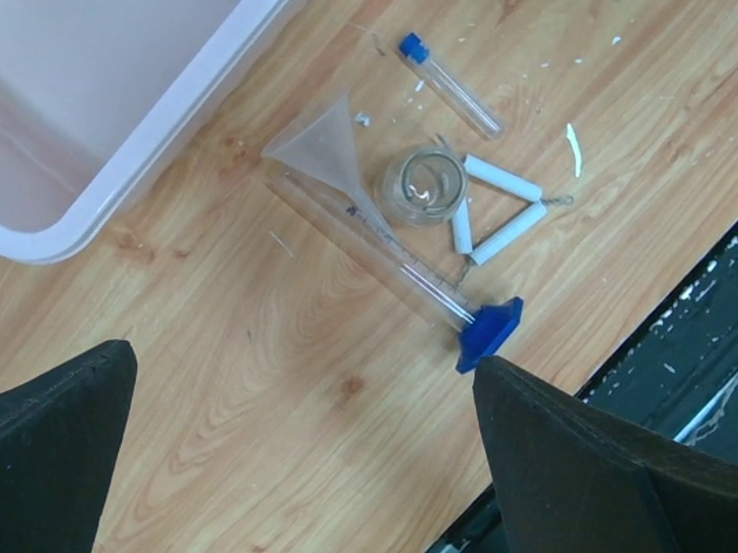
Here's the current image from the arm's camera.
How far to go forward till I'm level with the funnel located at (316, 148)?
Approximately 19.4 cm.
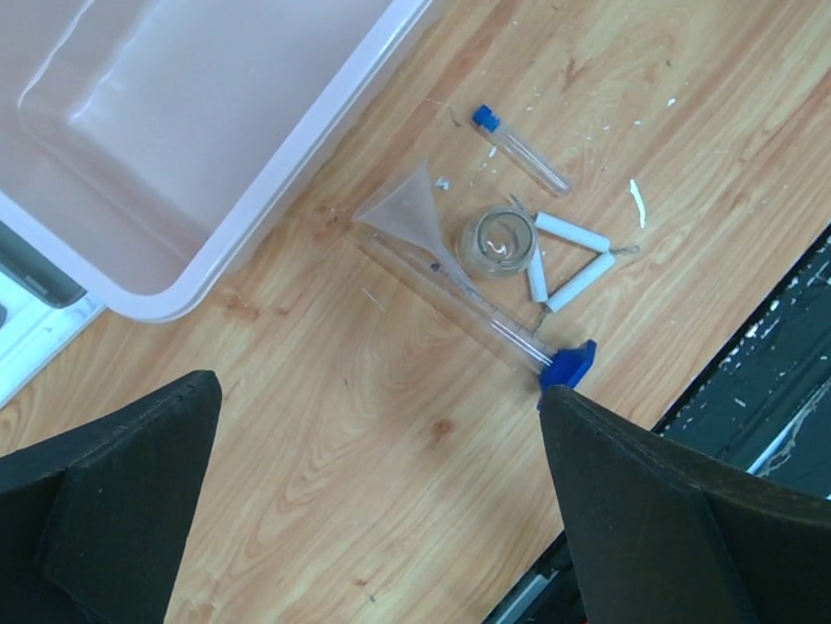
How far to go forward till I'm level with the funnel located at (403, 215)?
Approximately 20.1 cm.
